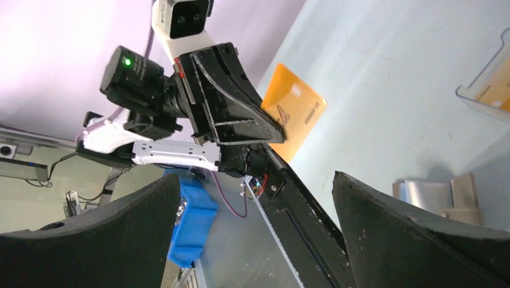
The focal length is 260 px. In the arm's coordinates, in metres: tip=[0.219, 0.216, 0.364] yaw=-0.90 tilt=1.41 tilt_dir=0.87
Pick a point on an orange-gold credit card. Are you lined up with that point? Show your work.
Orange-gold credit card: at (294, 105)
Going straight down, the gripper lands at: (455, 225)
Gap right in the image ~ -0.012 m
Gap up in the image ~ 0.075 m
Image right, in the arm's axes = (cos(yaw), sin(yaw)) = (cos(-0.90), sin(-0.90)) = (0.622, -0.783)
Image up, in the arm's axes = (-sin(yaw), cos(yaw)) = (0.783, 0.622)
Move = gap right * image right + gap up * image up = -0.012 * (0.622, -0.783) + 0.075 * (0.783, 0.622) = (0.051, 0.056) m
Target = tip + move = (0.219, 0.216) + (0.051, 0.056) = (0.270, 0.272) m
Length of the move = sqrt(0.051**2 + 0.056**2) = 0.076 m
Lined up (within 0.02 m)? 0.076 >= 0.02, so no
